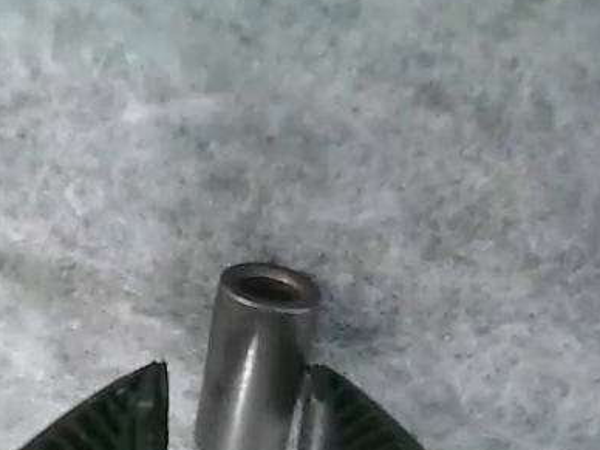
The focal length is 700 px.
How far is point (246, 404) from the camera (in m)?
0.12
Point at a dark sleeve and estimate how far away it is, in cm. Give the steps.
Position in the image: (255, 359)
Endpoints: (206, 357), (305, 376)
Size in the image = √((305 - 206)² + (376 - 357)²) = 101 px
Physical size ≈ 1.8 cm
Distance from the camera = focal length · physical size / size in the image = 700 · 1.8 / 101 = 12.5 cm
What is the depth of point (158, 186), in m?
0.12
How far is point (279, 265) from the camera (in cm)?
13.0
